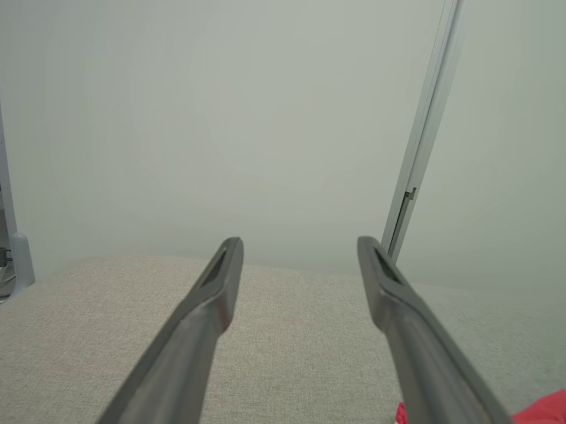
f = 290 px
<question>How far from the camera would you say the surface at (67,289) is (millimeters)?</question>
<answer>~409 millimeters</answer>
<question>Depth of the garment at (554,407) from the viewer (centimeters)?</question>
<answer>~23.2 centimeters</answer>
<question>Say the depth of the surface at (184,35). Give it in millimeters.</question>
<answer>~617 millimeters</answer>
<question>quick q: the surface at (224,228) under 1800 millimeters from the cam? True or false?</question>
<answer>true</answer>
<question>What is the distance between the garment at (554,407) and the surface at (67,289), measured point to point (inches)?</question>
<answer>~22.2 inches</answer>
